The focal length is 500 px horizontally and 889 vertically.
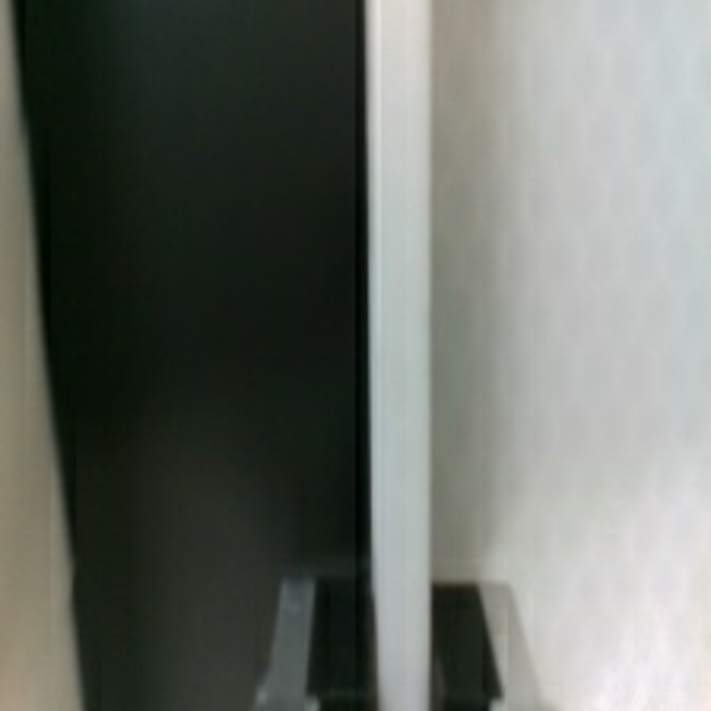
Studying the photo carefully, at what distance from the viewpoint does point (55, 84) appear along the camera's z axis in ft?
0.296

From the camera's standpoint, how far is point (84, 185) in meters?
0.092

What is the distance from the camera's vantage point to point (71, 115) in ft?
0.298

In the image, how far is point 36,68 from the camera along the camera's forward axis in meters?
0.090

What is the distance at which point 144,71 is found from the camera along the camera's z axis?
9.0 cm

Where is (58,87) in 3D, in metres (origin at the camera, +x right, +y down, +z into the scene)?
(-0.054, -0.027, 0.090)

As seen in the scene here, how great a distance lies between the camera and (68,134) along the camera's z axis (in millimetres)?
91

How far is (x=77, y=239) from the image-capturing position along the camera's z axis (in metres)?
0.093

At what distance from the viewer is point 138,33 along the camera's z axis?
9.0cm

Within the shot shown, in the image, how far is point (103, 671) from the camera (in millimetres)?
102

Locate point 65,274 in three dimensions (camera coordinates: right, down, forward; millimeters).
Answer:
(-55, -8, 94)

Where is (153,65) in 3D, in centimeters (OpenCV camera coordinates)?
(-3.7, -2.9, 9.0)
